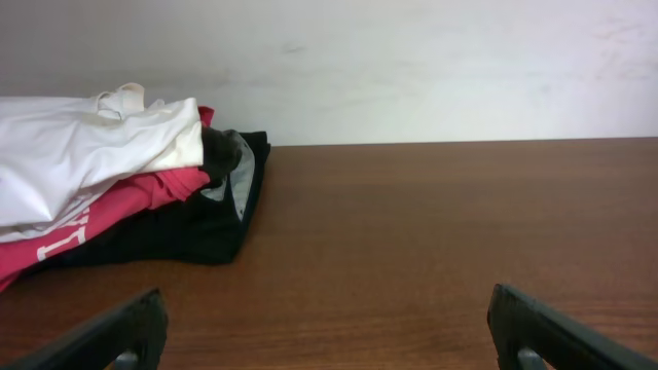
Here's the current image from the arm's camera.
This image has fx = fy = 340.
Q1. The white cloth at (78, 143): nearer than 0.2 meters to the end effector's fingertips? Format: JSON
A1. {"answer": false}

